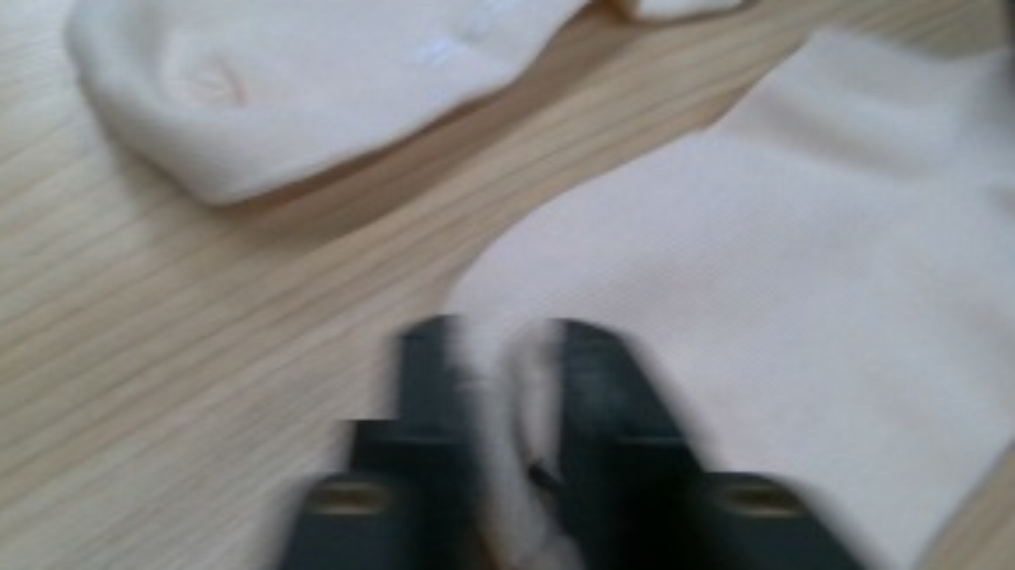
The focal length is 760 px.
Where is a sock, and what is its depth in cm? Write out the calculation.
Pixel: (869, 260)
Opposite edges: (642, 159), (935, 534)
Apparent size = √((935 − 642)² + (534 − 159)²) = 476 px
Actual size ≈ 8.6 cm
Depth = focal length × actual size ÷ apparent size = 760 × 8.6 ÷ 476 = 13.7 cm
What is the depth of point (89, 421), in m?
0.12
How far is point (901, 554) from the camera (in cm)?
10.1
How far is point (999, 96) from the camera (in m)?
0.17
